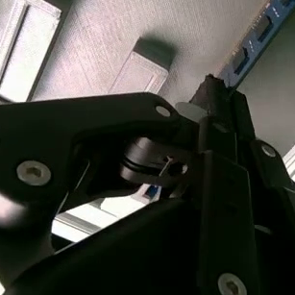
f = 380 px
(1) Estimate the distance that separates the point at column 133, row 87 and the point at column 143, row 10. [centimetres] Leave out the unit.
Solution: 3.2
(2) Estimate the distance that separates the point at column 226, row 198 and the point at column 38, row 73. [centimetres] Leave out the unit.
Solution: 11.3
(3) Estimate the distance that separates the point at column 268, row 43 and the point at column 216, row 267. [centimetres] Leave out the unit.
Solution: 9.8
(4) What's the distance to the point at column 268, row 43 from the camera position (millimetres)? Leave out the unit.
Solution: 139
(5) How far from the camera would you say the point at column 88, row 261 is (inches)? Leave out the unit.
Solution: 2.7
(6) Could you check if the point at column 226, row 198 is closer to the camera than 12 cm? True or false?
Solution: true
